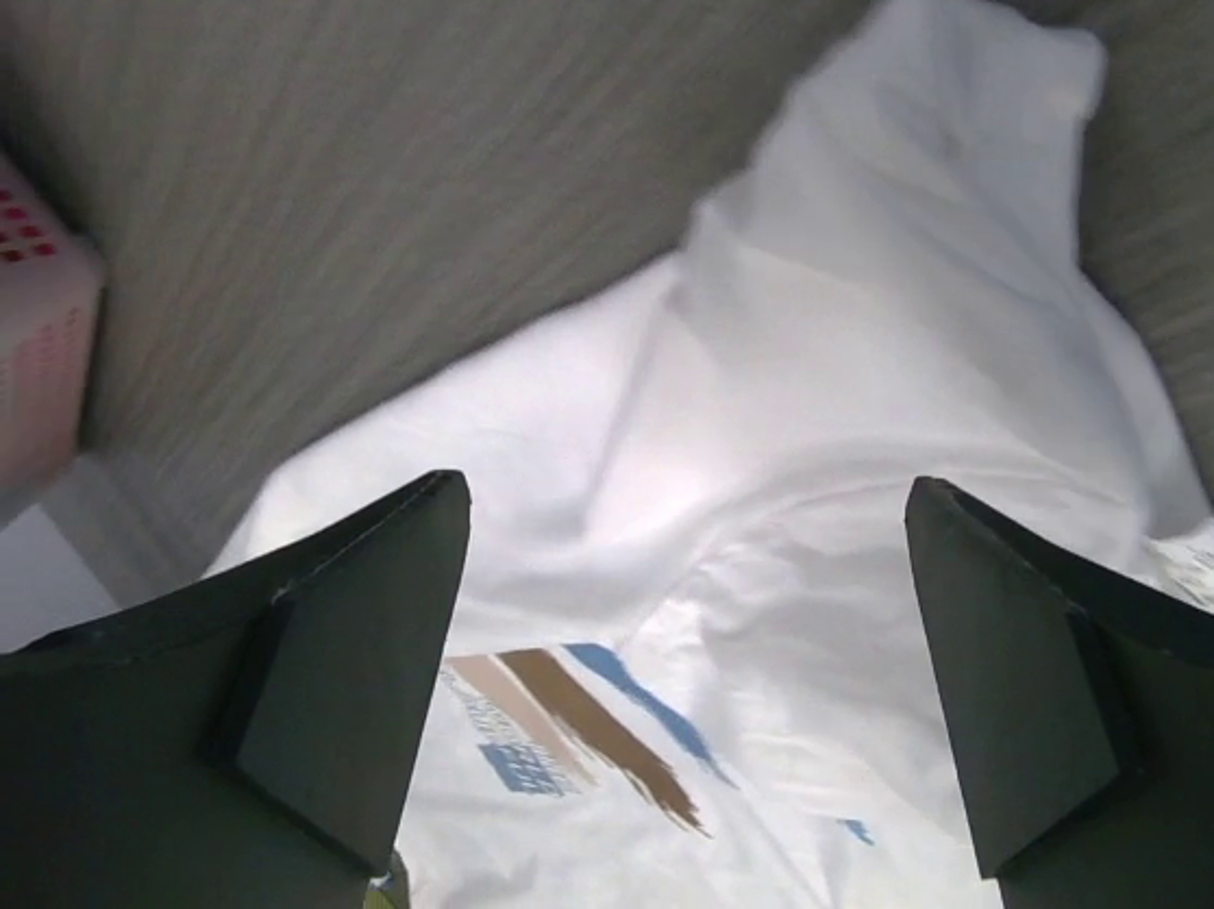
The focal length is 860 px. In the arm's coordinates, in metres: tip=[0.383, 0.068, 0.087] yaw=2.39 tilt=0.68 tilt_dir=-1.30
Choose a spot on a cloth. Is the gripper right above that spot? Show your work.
Cloth: at (660, 777)
Where the gripper would land: (816, 373)
Gap right in the picture ≈ -0.063 m
Gap up in the picture ≈ -0.222 m
Picture right, in the arm's axes = (cos(yaw), sin(yaw)) = (cos(2.39), sin(2.39)) = (-0.731, 0.683)
Picture up, in the arm's axes = (-sin(yaw), cos(yaw)) = (-0.683, -0.731)
Move = gap right × picture right + gap up × picture up = -0.063 × (-0.731, 0.683) + (-0.222) × (-0.683, -0.731) = (0.198, 0.119) m
Target = tip + move = (0.383, 0.068) + (0.198, 0.119) = (0.581, 0.187) m
Length of the move = √(0.198² + 0.119²) = 0.231 m
Lined up (within 0.02 m)? 0.231 ≥ 0.02, so no
